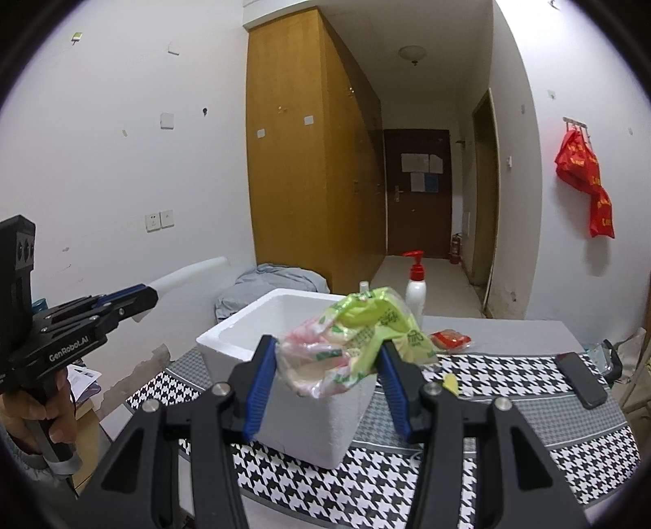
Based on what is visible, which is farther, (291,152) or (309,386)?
(291,152)

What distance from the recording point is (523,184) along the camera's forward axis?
3.687ft

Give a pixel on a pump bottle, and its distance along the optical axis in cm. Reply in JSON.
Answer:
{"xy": [416, 285], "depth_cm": 43.5}

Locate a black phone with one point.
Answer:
(582, 380)

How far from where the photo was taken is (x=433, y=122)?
3030mm

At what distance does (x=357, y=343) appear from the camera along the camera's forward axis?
0.11m

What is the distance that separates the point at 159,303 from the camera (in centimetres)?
105.5

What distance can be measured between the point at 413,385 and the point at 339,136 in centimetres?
182.0

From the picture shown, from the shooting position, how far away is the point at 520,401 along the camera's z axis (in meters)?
0.28

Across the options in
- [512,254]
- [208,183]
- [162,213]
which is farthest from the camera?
[512,254]

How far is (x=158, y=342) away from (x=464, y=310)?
2.43 m

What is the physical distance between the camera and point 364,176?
2.35m

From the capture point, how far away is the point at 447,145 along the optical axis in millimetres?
3081

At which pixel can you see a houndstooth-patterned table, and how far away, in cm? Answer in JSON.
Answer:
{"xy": [508, 378], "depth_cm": 34.0}

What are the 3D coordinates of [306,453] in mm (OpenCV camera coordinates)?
(-22, 208, 241)

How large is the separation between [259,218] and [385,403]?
5.197 ft

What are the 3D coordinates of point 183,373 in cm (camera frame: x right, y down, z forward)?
(-29.1, 19.7, 42.2)

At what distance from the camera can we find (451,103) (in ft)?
9.16

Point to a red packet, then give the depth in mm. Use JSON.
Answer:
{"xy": [451, 339], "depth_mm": 454}

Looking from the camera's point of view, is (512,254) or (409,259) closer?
(512,254)

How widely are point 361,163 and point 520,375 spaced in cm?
224.1

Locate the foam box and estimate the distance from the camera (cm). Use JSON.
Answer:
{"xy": [293, 415], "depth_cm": 22.0}
